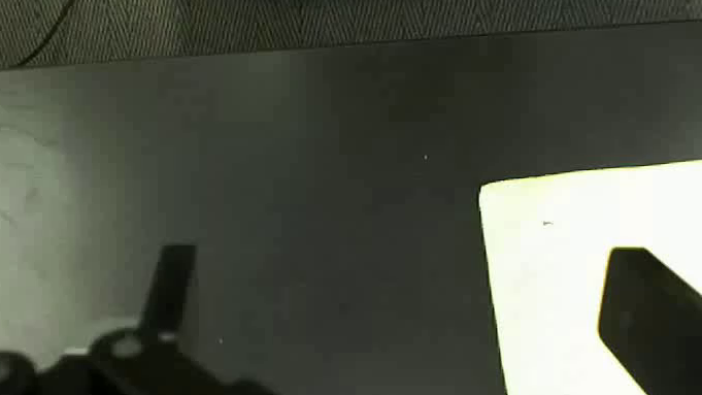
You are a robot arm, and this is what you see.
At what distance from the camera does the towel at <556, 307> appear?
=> 59.0 cm.
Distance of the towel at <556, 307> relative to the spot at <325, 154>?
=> 20.6 cm.
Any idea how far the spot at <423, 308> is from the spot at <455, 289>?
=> 2.8 cm.
